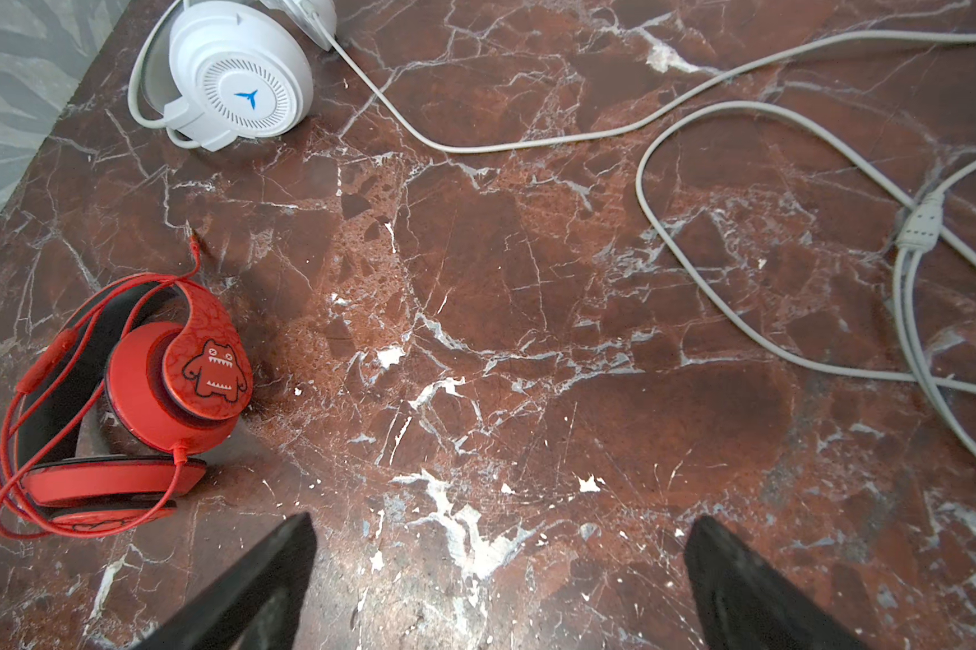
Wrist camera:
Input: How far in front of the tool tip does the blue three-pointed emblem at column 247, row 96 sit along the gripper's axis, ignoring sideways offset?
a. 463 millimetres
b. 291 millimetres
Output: b
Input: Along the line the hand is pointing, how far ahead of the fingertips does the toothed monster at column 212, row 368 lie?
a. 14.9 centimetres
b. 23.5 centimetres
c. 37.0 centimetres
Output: a
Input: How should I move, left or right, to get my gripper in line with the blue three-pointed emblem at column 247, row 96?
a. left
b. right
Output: a
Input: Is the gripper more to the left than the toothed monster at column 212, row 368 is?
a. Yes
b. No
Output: b
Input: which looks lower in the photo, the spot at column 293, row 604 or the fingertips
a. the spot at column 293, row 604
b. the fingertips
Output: a
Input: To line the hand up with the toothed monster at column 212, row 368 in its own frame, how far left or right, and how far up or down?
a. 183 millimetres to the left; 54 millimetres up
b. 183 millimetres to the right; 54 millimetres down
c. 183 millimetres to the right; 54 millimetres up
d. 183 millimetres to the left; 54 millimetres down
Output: d
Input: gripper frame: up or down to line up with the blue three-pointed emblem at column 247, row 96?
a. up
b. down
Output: a
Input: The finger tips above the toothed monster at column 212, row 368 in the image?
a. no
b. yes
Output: a
